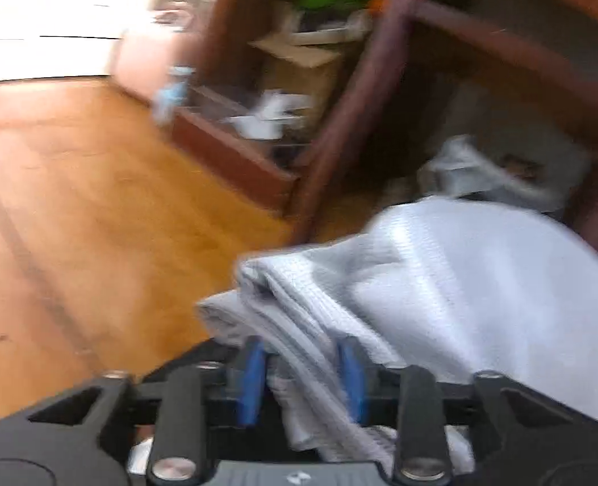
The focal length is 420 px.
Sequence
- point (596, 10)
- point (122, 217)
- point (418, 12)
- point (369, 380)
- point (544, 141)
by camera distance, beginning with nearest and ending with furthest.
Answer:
point (369, 380)
point (596, 10)
point (418, 12)
point (122, 217)
point (544, 141)

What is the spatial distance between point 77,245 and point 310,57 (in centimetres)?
56.8

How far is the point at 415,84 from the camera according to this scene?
2.440 feet

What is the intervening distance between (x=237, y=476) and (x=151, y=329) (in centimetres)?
40.0

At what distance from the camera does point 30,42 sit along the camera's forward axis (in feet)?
2.749

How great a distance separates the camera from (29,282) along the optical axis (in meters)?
0.407

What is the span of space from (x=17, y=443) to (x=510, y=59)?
1.719 feet

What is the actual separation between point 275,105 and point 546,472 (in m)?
0.863

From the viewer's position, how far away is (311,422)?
6.16 inches

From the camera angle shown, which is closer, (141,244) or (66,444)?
(66,444)

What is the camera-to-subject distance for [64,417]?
7.0 cm

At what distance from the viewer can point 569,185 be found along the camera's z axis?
69.0cm

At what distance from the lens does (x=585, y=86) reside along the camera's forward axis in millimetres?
357

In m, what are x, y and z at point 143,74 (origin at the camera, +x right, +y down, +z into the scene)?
(-0.395, -0.433, 0.971)

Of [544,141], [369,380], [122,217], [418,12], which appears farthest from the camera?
[544,141]

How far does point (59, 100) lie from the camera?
851mm

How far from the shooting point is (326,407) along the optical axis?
0.148 metres

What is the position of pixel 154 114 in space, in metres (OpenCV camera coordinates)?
(-0.349, -0.311, 0.952)

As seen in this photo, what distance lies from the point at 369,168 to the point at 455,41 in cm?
38.7

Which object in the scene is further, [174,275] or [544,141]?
[544,141]

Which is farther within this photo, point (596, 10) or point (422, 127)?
point (422, 127)

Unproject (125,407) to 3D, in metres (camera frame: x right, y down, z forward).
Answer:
(-0.037, 0.035, 0.080)

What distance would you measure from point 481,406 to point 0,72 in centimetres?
118.5
